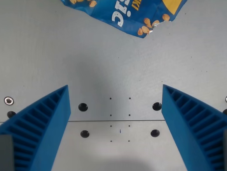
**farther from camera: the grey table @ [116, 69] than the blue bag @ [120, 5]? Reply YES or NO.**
YES

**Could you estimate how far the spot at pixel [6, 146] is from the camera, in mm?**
90 millimetres

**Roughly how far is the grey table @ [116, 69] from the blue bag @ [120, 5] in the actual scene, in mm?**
109 millimetres

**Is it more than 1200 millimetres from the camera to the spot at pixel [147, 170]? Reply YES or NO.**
NO

